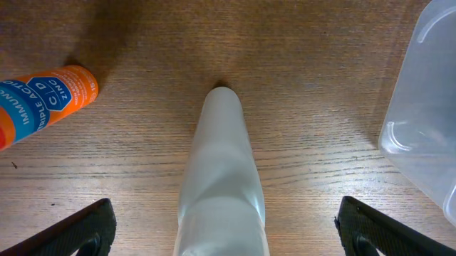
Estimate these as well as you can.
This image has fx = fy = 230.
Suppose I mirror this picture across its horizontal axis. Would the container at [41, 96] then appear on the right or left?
left

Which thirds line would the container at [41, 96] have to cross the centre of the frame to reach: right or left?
right

